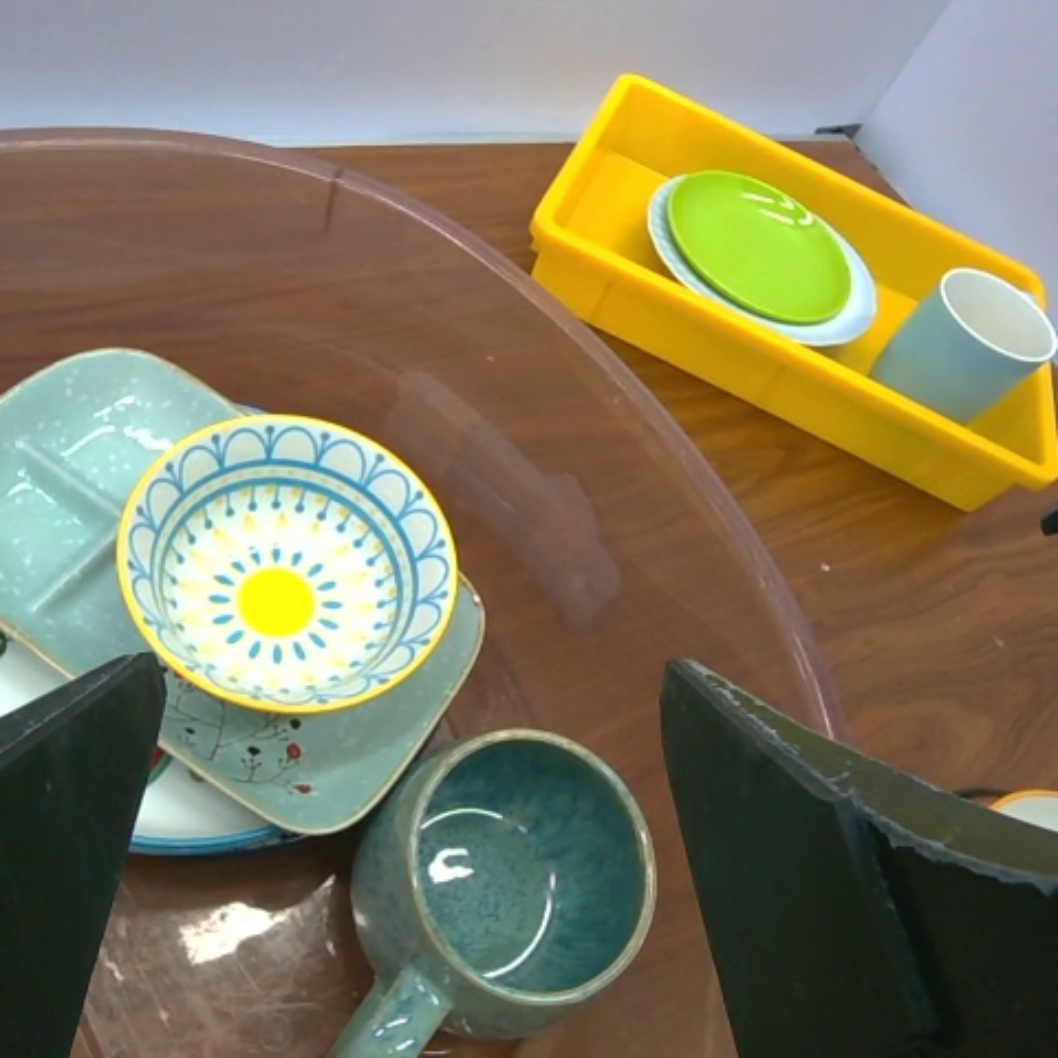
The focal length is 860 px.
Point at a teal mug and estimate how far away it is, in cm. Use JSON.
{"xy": [508, 865], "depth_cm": 36.1}
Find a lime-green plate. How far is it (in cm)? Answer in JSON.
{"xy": [765, 252], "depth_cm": 62.8}
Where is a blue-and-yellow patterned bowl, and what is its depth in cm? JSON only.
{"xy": [287, 552], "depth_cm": 35.7}
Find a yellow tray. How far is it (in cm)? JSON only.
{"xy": [649, 133], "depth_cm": 69.4}
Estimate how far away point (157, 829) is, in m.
0.295
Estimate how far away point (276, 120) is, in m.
0.614
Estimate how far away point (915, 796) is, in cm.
8.7
